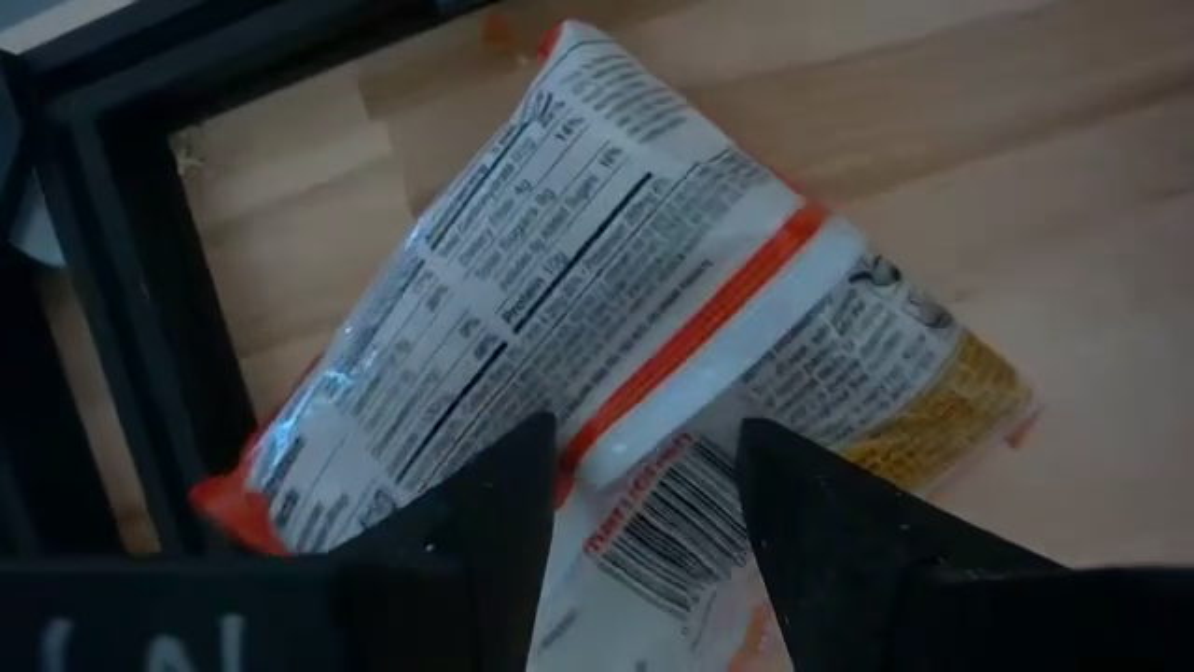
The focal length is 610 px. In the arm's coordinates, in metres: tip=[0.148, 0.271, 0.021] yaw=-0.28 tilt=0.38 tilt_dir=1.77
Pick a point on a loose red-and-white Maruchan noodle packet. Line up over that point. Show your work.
Loose red-and-white Maruchan noodle packet: at (616, 320)
Where the gripper would land: (656, 447)
Gap right in the image ≈ -0.004 m
Gap up in the image ≈ 0.023 m
Image right, in the arm's axes = (cos(yaw), sin(yaw)) = (cos(-0.28), sin(-0.28)) = (0.961, -0.276)
Image up, in the arm's axes = (-sin(yaw), cos(yaw)) = (0.276, 0.961)
Move = gap right · image right + gap up · image up = -0.004 · (0.961, -0.276) + 0.023 · (0.276, 0.961) = (0.003, 0.023) m
New position = tip + move = (0.148, 0.271) + (0.003, 0.023) = (0.151, 0.294) m
Distance to move = √(0.003² + 0.023²) = 0.023 m
Lined up before moving (within 0.02 m)? 0.023 ≥ 0.02, so no
